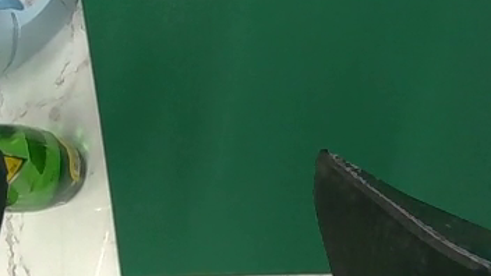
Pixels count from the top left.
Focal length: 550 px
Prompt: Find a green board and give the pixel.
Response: (335, 63)

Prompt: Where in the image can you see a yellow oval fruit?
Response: no yellow oval fruit in this image

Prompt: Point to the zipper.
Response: can't see any zipper

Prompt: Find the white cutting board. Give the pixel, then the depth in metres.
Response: white cutting board not visible

